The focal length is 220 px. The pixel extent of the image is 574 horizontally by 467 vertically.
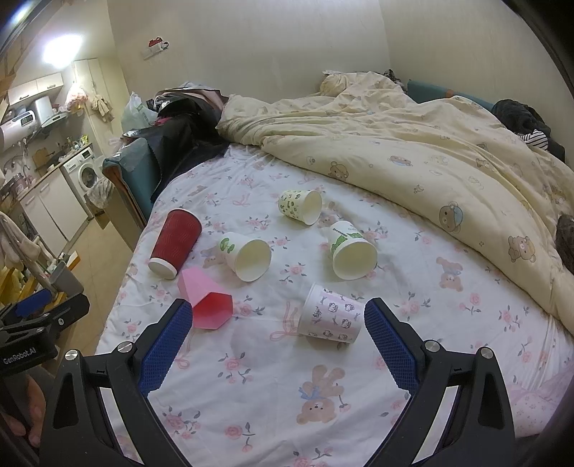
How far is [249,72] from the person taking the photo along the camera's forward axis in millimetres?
1249

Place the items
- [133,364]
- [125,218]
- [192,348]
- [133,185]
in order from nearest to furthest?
[133,364] → [192,348] → [133,185] → [125,218]

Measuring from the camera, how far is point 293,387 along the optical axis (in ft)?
0.73

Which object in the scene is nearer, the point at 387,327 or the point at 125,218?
the point at 387,327

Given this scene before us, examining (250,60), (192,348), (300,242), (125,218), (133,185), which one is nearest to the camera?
(192,348)

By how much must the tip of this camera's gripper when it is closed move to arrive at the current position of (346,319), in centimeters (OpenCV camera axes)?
(7.5, 5.3, 10.0)

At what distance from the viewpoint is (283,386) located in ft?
0.74

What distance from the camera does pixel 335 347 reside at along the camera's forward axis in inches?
9.92

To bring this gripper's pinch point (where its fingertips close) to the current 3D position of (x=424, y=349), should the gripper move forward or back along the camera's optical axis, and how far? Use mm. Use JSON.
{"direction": "back", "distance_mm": 66}

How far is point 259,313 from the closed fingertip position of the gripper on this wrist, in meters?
0.20

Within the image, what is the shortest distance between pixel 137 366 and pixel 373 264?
0.33 metres

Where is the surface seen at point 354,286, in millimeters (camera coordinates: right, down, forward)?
(117, 73, 319)

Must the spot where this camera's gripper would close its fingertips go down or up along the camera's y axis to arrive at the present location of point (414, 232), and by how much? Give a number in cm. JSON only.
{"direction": "up", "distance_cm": 4.8}

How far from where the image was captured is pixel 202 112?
99.0cm

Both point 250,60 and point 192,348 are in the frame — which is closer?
point 192,348

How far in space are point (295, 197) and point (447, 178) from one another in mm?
325

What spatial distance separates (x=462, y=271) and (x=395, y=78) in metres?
1.57

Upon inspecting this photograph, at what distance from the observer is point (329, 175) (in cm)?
54.0

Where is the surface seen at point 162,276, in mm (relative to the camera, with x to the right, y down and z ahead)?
(-225, 72, 384)

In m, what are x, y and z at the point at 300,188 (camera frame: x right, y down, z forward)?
(0.057, -0.129, 0.548)

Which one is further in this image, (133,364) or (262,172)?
(262,172)

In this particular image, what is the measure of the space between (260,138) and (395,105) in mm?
682

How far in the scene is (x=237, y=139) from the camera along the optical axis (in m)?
0.91

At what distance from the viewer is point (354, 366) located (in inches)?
8.89

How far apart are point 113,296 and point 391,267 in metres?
1.38

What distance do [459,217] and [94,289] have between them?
178.6 centimetres

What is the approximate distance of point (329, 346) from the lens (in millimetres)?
255
